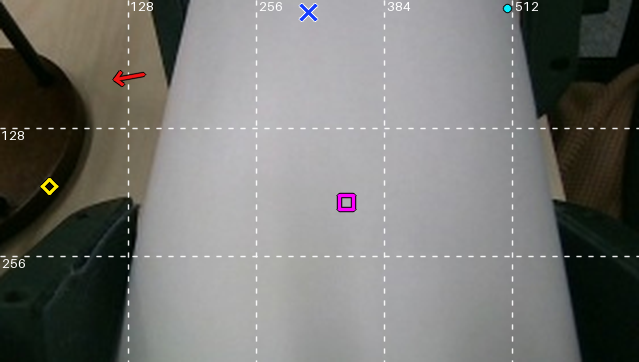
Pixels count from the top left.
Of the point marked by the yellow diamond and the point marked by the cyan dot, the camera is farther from the point marked by the yellow diamond.
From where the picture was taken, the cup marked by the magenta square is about 2.4 inches away.
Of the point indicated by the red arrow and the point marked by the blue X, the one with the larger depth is the point indicated by the red arrow.
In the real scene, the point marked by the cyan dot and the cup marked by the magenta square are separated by 1.8 inches, point to point.
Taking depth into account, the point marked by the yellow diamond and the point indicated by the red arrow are 2.5 inches apart.
